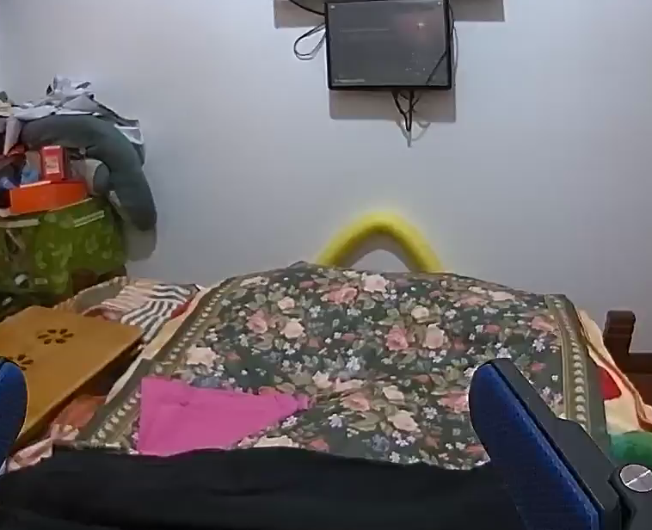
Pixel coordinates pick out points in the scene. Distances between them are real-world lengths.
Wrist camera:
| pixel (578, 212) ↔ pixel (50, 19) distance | 2.15 meters |
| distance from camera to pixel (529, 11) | 1.45 meters |
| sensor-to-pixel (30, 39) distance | 1.87 meters |
